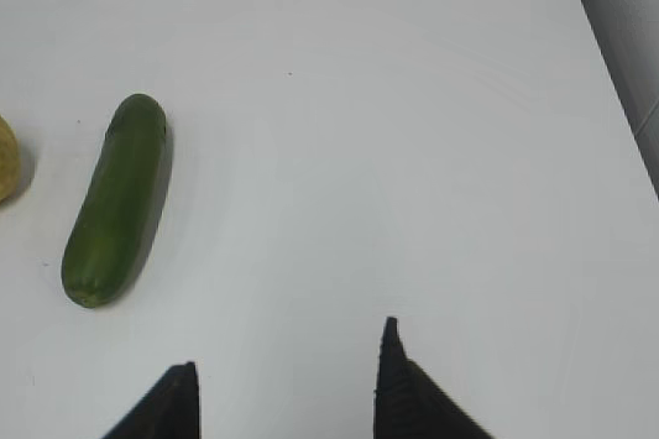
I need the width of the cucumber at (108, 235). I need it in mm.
40 millimetres
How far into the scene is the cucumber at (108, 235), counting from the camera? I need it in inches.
14.3 inches
